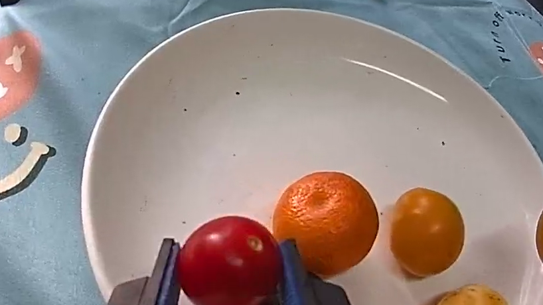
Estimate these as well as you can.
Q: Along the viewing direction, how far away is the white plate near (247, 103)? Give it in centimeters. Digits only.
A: 23.5
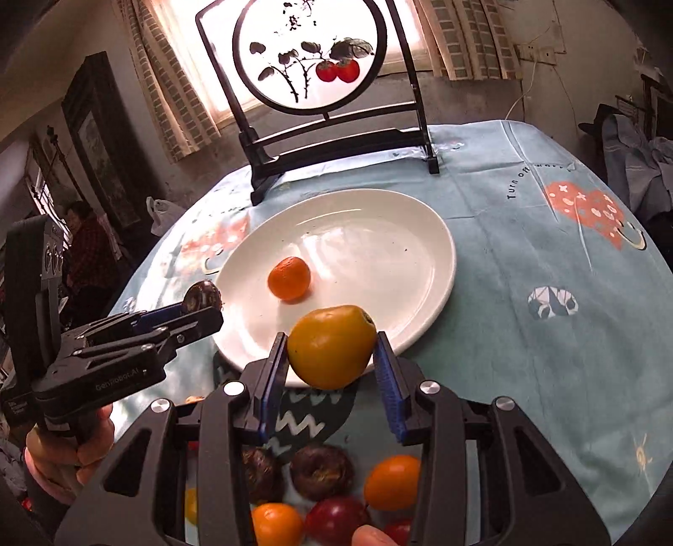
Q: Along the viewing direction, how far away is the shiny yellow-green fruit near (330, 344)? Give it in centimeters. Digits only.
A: 10.3
